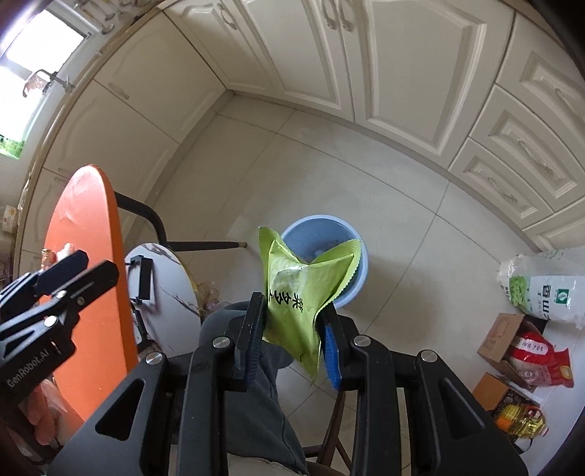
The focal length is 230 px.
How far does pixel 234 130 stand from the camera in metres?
1.054

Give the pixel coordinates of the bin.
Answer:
(357, 275)

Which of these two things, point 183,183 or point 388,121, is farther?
point 183,183

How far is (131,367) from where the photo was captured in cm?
14.5

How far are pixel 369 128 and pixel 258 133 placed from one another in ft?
1.737

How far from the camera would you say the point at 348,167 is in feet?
2.730

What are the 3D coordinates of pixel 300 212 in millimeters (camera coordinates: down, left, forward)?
(-109, -47, 856)

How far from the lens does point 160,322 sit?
0.415 metres

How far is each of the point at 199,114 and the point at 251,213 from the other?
681 mm

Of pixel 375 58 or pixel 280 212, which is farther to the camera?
pixel 280 212

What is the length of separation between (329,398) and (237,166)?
1.059m

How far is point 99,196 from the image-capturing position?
0.666 feet

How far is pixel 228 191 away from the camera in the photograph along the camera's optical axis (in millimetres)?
978

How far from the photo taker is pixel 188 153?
1124 mm

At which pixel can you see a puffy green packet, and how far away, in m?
[304,286], 0.100 m

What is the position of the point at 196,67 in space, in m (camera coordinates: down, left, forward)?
(-0.872, 0.460, 0.820)

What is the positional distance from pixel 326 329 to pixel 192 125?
1283 millimetres

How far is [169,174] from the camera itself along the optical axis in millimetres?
1109

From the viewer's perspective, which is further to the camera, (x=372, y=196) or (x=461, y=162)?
(x=372, y=196)

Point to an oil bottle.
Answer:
(523, 421)

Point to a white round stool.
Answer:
[165,286]
